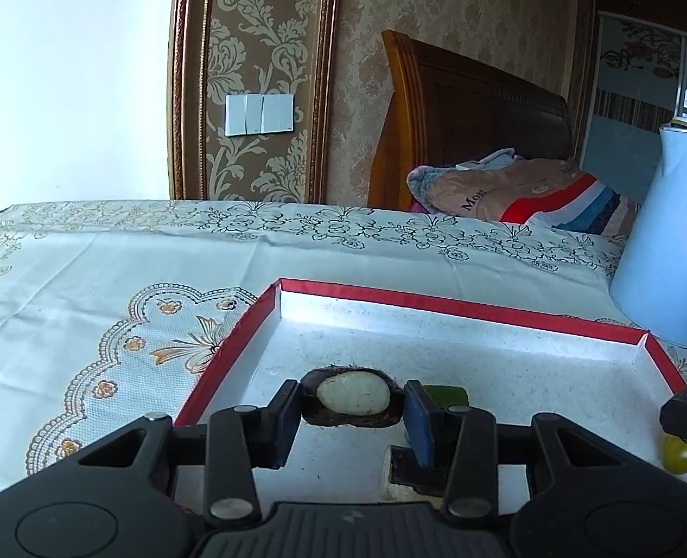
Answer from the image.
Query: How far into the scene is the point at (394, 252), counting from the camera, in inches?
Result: Maybe 17.7 inches.
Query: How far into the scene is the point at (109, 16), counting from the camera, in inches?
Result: Maybe 22.1 inches.
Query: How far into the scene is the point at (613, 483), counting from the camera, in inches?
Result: Maybe 2.2 inches.
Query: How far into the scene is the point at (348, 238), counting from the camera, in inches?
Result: Maybe 18.8 inches.
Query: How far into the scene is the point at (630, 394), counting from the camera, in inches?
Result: Maybe 10.0 inches.
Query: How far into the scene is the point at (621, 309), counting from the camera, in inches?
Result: Maybe 15.0 inches.
